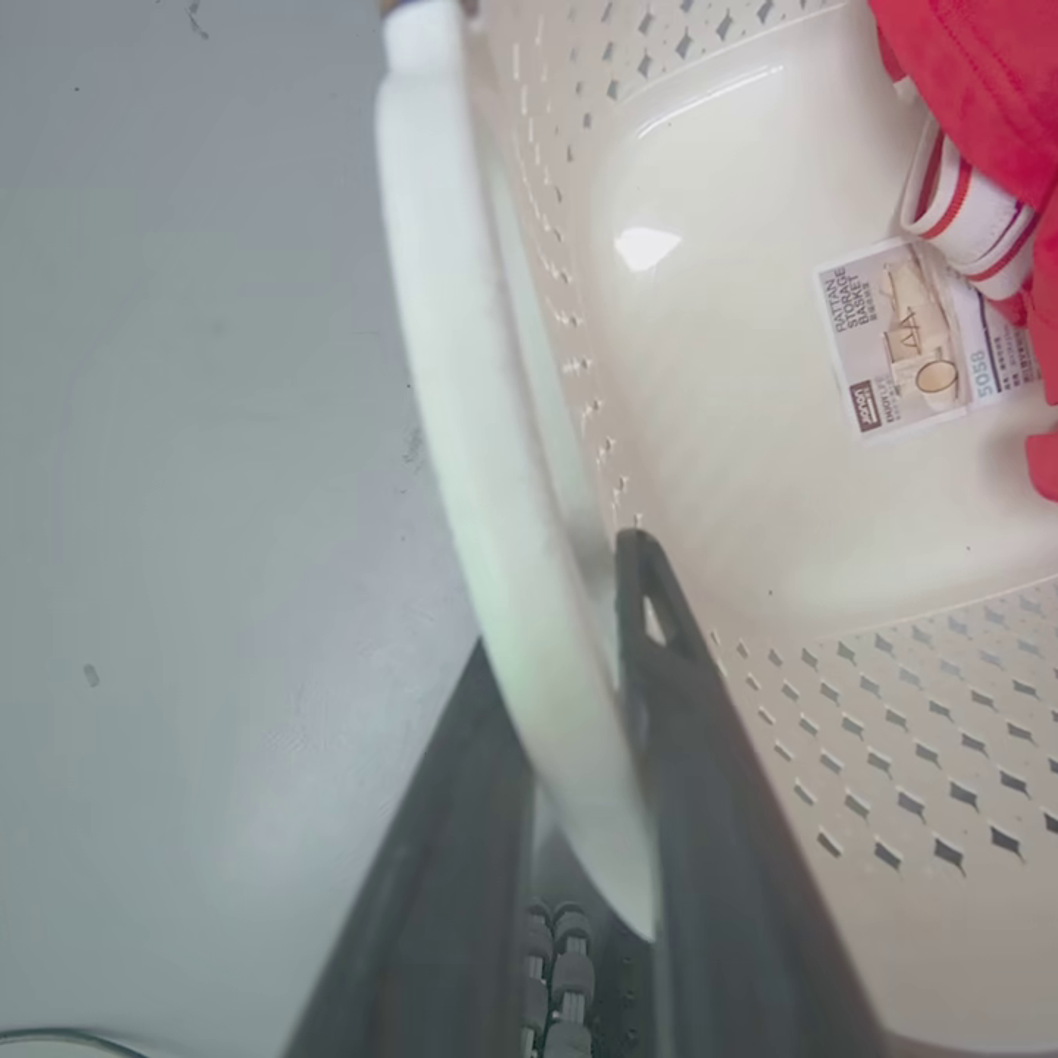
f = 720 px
> To grasp the small sticker at x=936, y=357, what opening width is needed (mm)?
approximately 62 mm
> So how far away from us is the small sticker at x=936, y=357 in this picture (mm)?
approximately 276 mm
